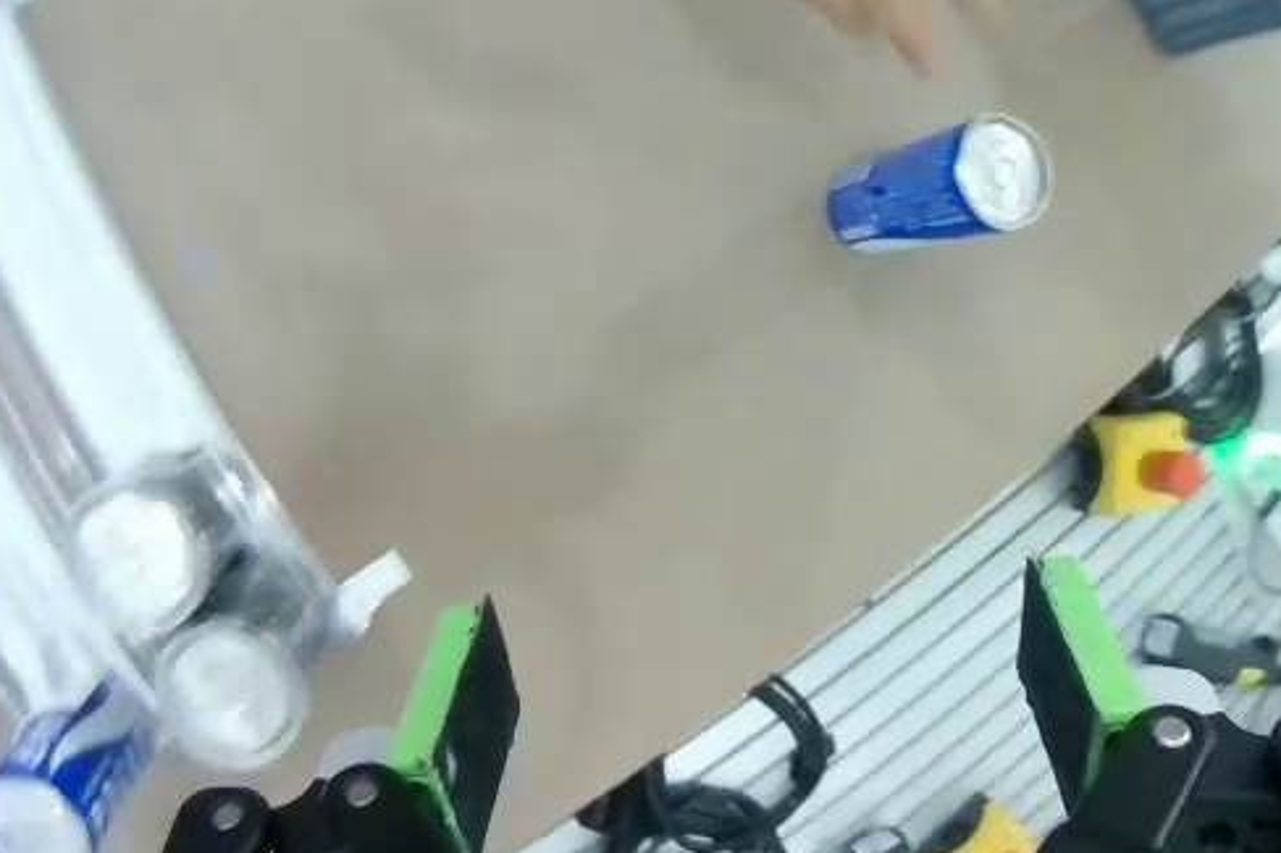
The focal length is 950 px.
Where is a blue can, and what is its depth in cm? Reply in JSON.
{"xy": [975, 179], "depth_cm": 40.5}
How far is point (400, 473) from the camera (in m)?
0.44
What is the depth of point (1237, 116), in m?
0.64
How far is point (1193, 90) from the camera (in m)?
0.62
